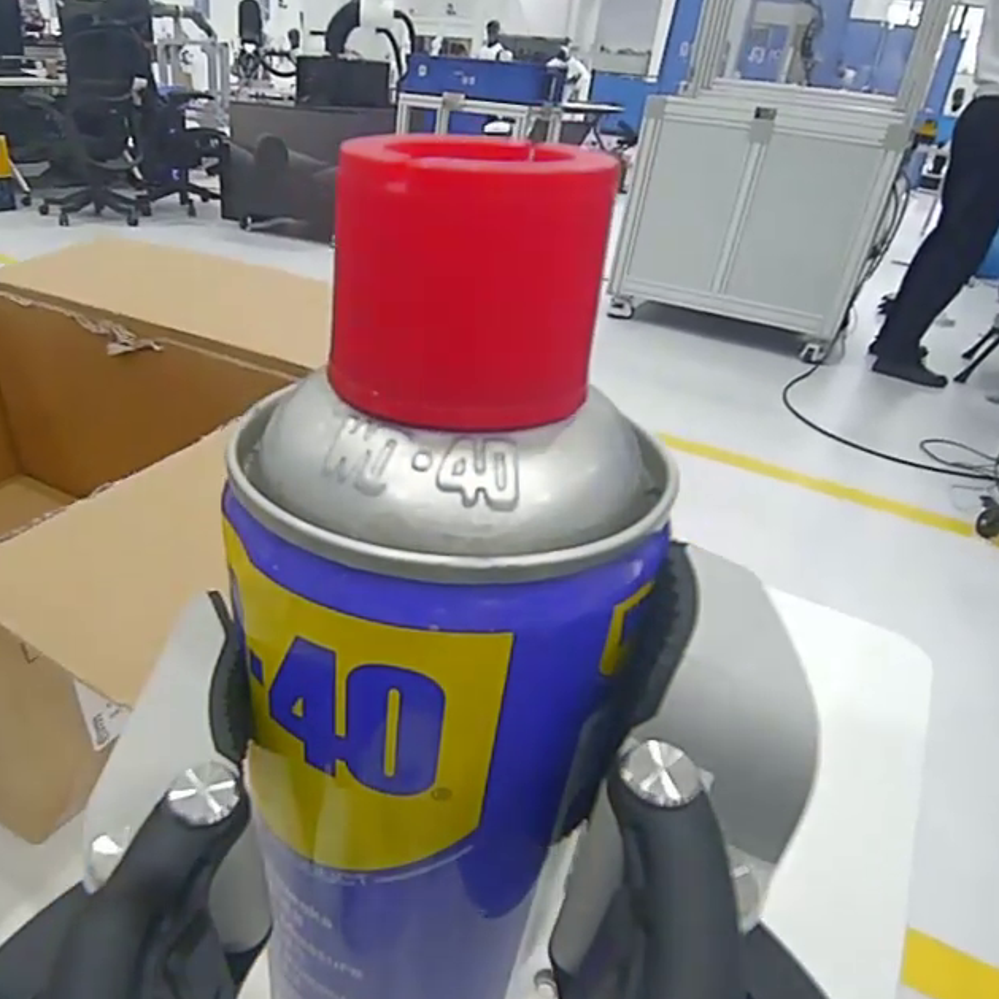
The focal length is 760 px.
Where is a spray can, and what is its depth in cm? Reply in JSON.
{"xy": [448, 529], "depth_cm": 8.5}
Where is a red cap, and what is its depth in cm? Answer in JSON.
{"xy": [469, 262], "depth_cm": 8.0}
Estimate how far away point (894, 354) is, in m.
2.938
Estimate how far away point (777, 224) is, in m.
2.855
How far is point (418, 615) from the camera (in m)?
0.088
